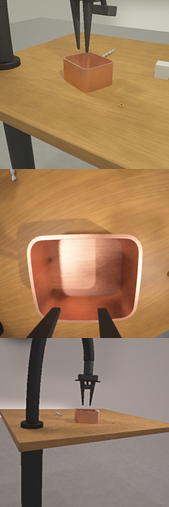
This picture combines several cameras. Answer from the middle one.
Query: Determine if the end effector, advanced 4 cm along its pointing direction, would still be short of the bin.
Result: yes
